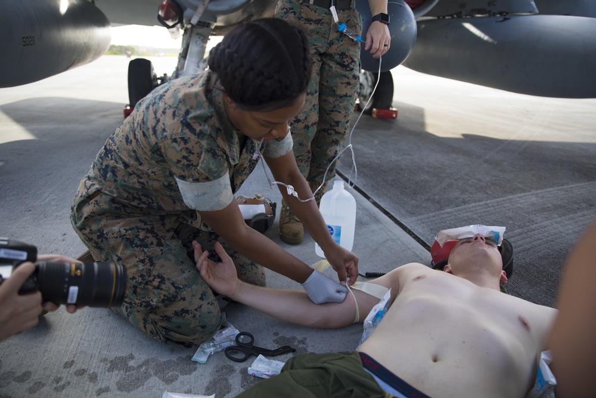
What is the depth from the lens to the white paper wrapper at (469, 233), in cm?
200.8
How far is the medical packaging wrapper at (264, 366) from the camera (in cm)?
159.5
